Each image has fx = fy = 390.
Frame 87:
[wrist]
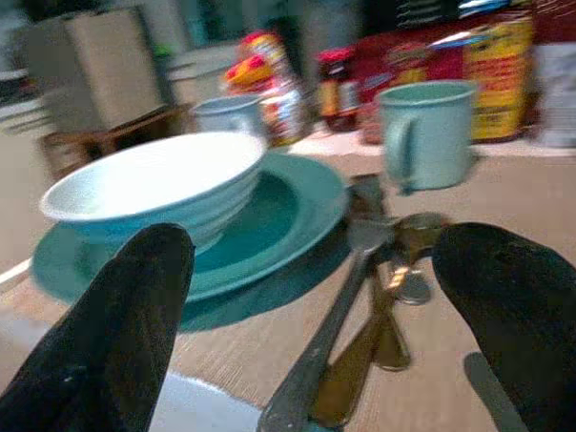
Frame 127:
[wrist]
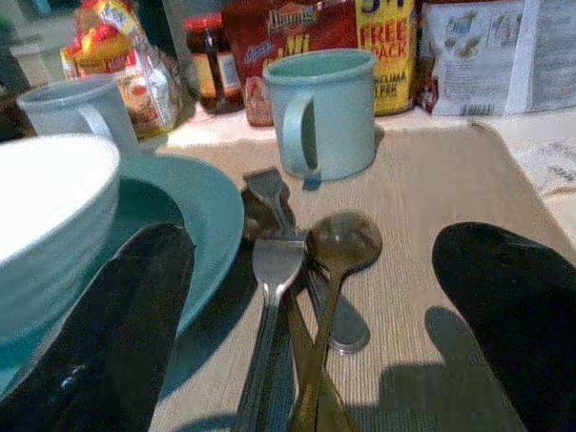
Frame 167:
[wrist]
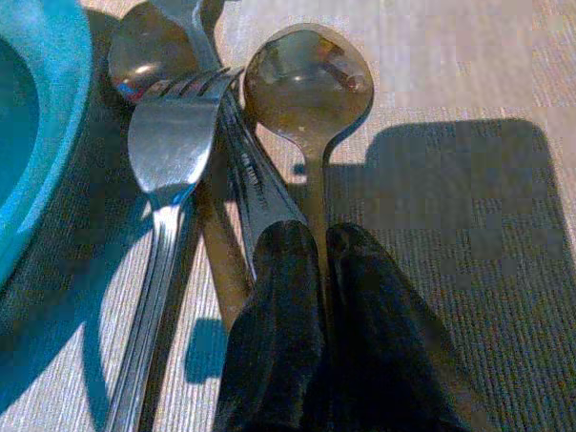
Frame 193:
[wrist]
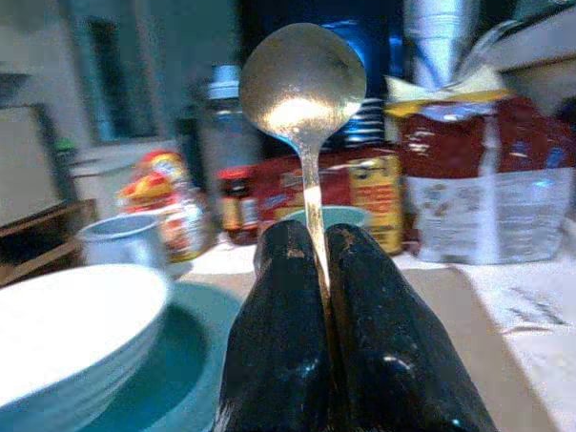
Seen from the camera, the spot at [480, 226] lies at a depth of 38.2 cm.
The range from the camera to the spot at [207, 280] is 43.1 cm.
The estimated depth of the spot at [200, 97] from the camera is 54.8 cm.
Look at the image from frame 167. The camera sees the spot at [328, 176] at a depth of 12.0 cm.
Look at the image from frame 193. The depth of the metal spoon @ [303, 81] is 12.3 cm.
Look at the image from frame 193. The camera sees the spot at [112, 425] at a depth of 21.6 cm.
